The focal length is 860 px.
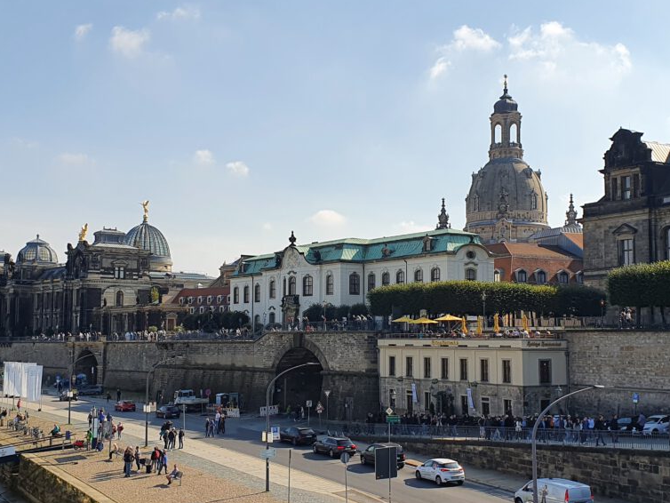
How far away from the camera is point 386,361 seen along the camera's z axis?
59738 millimetres

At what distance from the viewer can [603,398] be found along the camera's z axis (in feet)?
160

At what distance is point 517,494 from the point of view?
33.4 metres

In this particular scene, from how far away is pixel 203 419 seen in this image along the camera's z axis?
68.7 metres

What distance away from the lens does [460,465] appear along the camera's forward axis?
140ft

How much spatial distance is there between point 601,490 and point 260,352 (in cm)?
4183

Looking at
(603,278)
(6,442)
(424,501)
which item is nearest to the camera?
(424,501)

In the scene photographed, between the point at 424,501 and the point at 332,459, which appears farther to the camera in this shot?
the point at 332,459

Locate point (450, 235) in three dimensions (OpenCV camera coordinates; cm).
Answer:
(1020, -145, 7598)

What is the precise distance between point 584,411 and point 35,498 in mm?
30612

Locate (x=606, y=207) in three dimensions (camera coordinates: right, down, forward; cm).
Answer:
(2092, -338, 6561)

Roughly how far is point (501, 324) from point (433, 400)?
37.8 ft

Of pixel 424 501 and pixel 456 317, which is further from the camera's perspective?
pixel 456 317

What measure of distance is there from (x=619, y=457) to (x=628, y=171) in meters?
34.1

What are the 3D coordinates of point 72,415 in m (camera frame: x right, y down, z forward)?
(-21.71, 13.57, 72.40)

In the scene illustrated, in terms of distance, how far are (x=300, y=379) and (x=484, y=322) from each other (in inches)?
710

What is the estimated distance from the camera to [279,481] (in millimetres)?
39494

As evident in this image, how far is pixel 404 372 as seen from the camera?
57926 mm

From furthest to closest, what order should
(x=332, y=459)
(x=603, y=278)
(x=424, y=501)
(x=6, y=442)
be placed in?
(x=603, y=278) → (x=6, y=442) → (x=332, y=459) → (x=424, y=501)

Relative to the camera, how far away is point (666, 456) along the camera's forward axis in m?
33.6

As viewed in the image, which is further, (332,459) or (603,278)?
(603,278)

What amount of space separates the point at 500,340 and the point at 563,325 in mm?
5715

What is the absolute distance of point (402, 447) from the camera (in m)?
46.8
